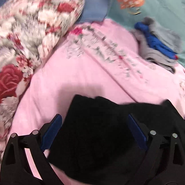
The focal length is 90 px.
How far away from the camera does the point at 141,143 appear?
0.060m

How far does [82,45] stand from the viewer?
242 mm

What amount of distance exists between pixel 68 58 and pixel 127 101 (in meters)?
0.187

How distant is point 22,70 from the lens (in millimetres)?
125

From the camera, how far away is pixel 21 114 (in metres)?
0.133

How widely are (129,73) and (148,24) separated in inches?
9.88

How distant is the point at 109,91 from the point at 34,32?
8.76 inches

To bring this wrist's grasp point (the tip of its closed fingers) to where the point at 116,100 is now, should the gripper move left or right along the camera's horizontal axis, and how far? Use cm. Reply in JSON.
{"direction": "right", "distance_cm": 5.3}

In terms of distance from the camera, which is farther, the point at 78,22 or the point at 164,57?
the point at 78,22

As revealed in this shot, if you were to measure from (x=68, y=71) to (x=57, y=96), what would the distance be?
69mm

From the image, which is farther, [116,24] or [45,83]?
[116,24]

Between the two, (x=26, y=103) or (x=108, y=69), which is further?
(x=108, y=69)

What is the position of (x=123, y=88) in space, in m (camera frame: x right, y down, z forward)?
(0.077, -0.011, 0.212)

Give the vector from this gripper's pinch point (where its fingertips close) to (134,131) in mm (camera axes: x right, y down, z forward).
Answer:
(42, 10, -53)

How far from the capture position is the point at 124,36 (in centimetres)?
30.6

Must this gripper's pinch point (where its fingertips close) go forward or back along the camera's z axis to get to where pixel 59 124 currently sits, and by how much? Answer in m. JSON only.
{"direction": "back", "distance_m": 0.038}

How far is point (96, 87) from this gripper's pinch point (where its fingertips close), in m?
0.079

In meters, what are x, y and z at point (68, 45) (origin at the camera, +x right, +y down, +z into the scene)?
(-0.076, -0.145, 0.235)

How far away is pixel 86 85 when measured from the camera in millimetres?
193

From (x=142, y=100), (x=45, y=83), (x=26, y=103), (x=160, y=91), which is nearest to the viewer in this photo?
(x=26, y=103)

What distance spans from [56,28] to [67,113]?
0.721 feet

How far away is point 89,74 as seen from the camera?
208 mm

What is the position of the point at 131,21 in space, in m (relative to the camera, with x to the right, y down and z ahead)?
(0.213, -0.387, 0.322)

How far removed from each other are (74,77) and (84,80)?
26mm

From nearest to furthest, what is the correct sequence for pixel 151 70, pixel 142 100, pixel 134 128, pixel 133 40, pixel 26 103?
1. pixel 134 128
2. pixel 26 103
3. pixel 142 100
4. pixel 151 70
5. pixel 133 40

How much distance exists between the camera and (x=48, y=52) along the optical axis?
0.189 m

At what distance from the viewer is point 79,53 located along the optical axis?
22.8cm
